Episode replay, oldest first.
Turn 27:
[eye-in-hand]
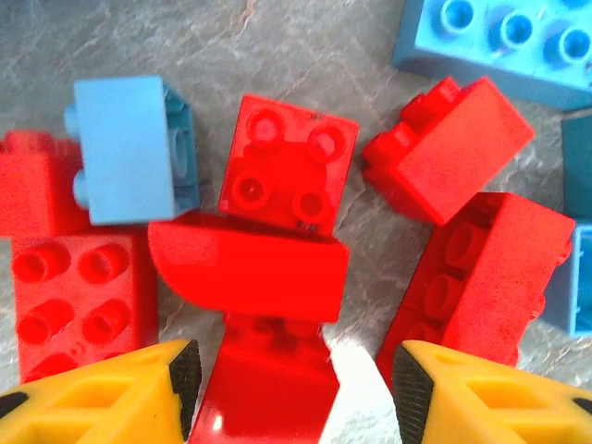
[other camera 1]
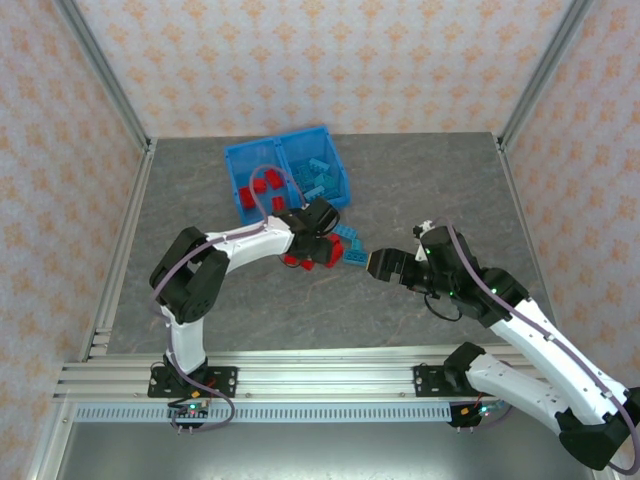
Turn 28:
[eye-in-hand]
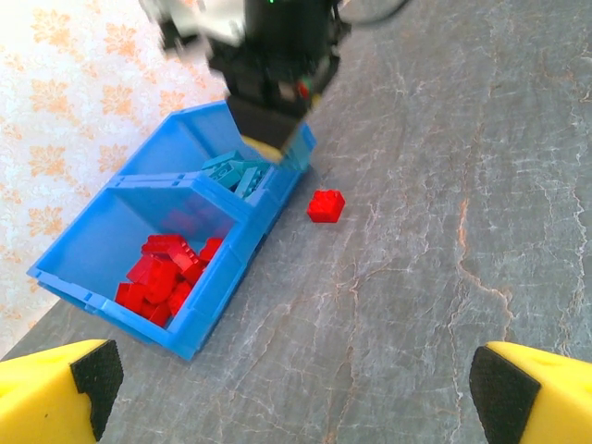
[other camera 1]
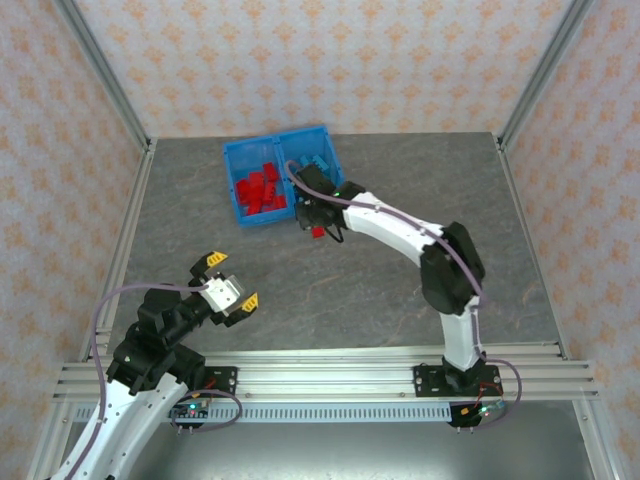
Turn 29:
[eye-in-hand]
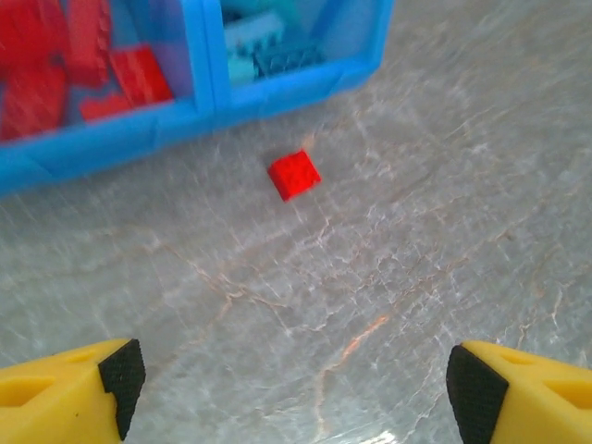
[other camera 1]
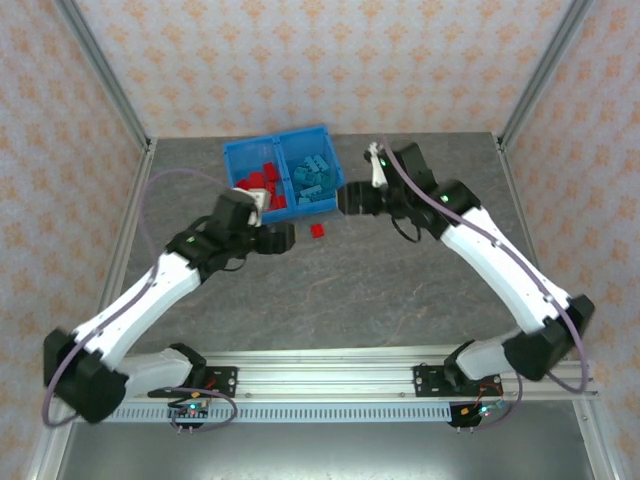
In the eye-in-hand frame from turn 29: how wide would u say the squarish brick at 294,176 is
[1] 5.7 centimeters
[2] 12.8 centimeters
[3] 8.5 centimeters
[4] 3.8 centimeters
4
